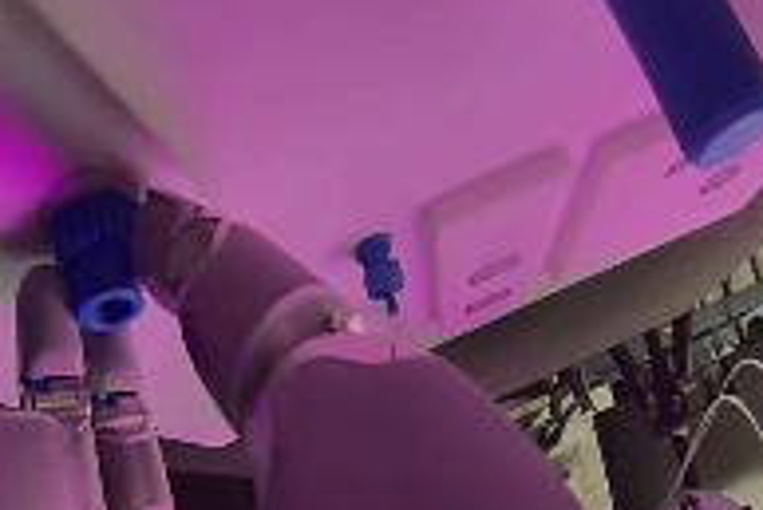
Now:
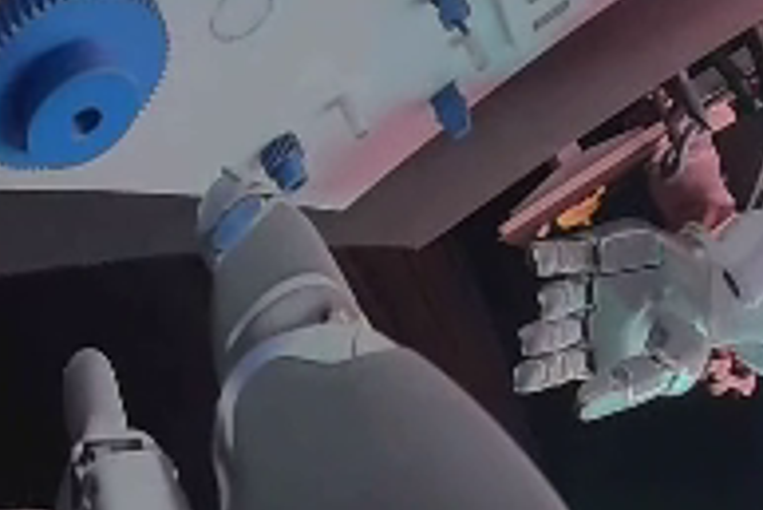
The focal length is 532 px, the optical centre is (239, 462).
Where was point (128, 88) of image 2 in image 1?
out of view
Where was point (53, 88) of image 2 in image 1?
out of view
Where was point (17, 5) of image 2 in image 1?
out of view
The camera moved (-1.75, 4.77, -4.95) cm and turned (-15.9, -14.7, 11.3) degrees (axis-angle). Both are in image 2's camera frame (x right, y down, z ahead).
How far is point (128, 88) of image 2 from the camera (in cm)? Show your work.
Match in image 1: out of view, so can't triangulate
Depth by eye ≈ 13.1 cm
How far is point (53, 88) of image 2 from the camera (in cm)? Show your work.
Match in image 1: out of view, so can't triangulate
Depth by eye ≈ 11.7 cm
